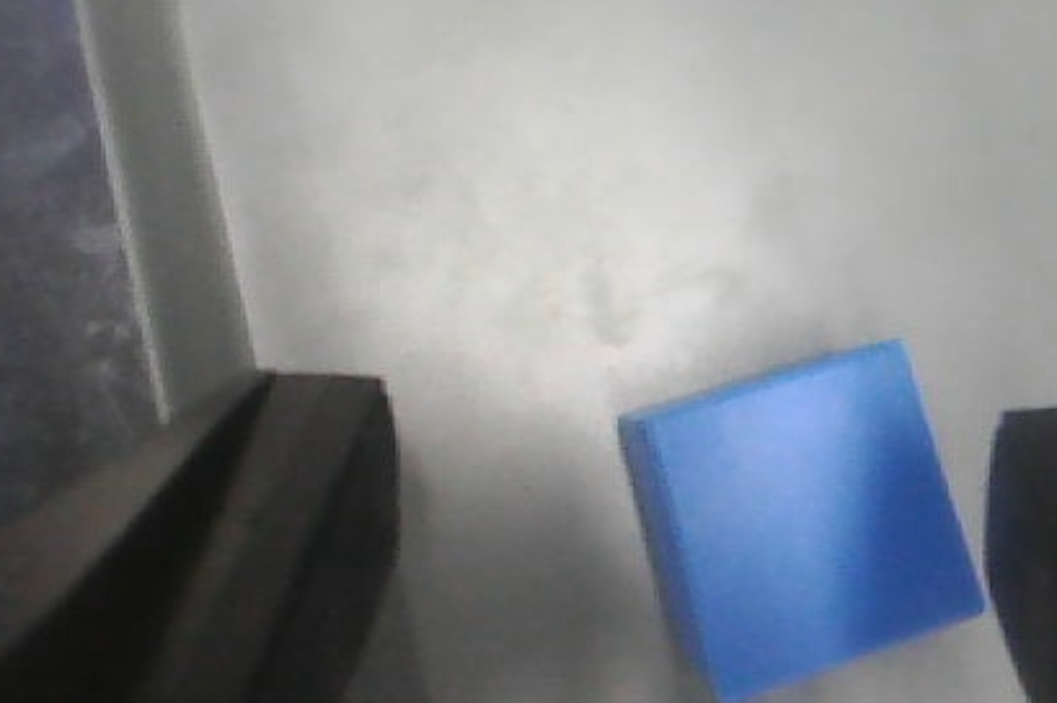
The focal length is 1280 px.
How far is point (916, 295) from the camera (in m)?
0.206
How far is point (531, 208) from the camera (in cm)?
20.1
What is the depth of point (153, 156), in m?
0.183
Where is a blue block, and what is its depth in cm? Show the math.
Pixel: (799, 520)
Endpoints: (754, 381), (843, 659)
Size in pixels = sqrt((843 - 754)^2 + (659 - 381)^2) = 292 px
Physical size: about 3.5 cm
Distance from the camera = focal length * physical size / size in pixels = 1280 * 3.5 / 292 = 15.3 cm
